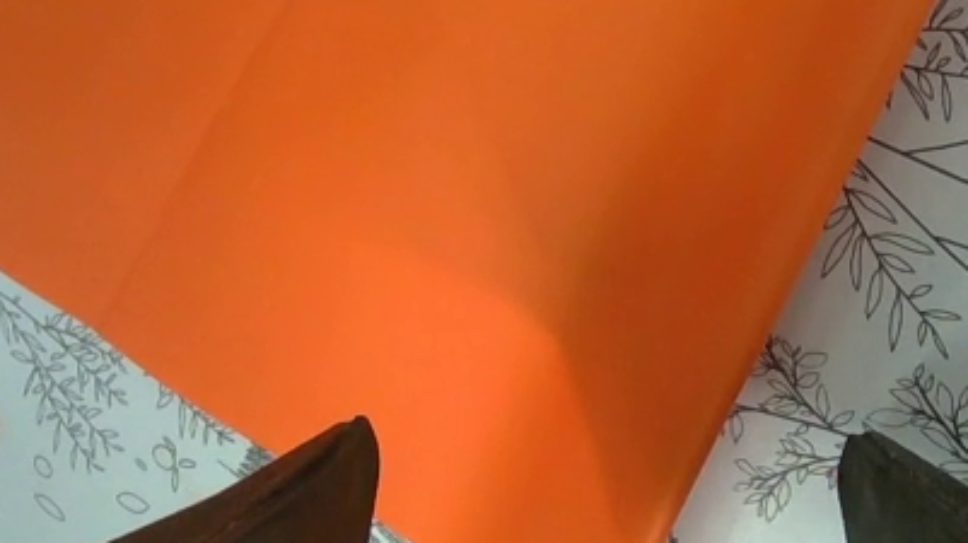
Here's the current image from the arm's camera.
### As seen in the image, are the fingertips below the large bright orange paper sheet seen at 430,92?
yes

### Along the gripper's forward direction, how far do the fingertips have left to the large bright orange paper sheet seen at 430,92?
6.4 centimetres

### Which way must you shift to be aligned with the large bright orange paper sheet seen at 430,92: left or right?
left

